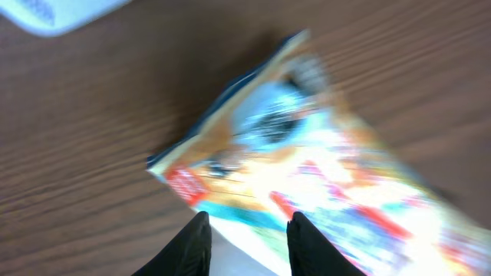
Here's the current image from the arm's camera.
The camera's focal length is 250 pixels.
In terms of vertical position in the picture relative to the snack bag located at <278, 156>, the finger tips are further down.
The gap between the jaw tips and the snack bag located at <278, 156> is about 7 cm.
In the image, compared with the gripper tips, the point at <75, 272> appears lower.
